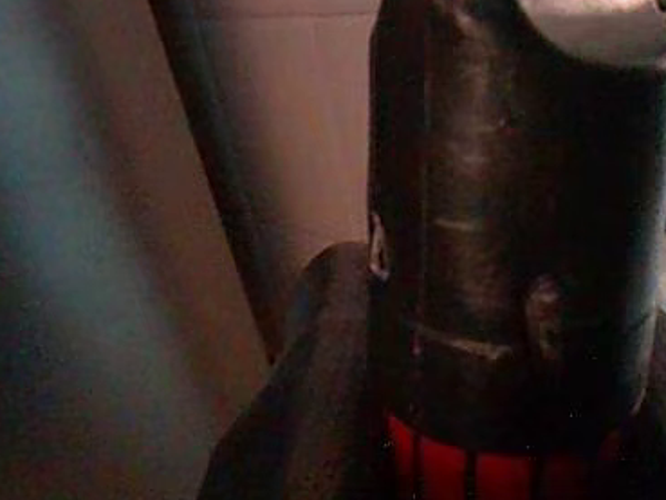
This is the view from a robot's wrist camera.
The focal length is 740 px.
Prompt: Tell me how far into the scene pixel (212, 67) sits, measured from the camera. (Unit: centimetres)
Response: 83.3 centimetres

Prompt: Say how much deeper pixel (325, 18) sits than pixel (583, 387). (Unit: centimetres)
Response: 60.6 centimetres

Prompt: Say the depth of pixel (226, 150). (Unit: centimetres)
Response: 88.8 centimetres

